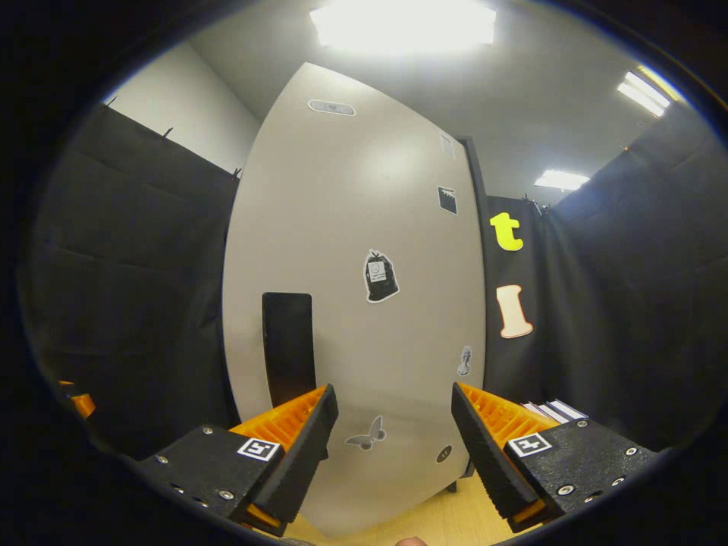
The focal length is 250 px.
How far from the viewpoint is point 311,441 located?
0.088 m

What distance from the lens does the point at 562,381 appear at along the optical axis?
0.689m

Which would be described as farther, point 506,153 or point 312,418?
point 506,153

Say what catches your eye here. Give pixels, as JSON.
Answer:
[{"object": "cabinet door", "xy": [353, 302]}]

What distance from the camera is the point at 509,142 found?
1771 millimetres

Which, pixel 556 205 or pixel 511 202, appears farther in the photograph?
pixel 511 202

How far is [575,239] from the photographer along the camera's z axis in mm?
832

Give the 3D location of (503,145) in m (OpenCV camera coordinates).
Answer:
(1.364, -1.496, 1.854)

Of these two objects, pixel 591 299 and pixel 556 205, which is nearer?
pixel 591 299

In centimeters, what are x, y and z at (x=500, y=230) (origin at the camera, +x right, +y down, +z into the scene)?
(74.6, -27.6, 117.5)

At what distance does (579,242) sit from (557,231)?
0.653 feet

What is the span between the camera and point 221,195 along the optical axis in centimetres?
112.8

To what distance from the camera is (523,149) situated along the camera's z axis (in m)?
1.798

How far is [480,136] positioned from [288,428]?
103.02 inches

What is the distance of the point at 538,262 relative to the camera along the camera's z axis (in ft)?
3.437

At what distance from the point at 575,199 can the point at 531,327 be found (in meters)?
0.771

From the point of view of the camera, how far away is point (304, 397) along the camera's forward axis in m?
0.122

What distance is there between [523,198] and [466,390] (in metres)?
1.629
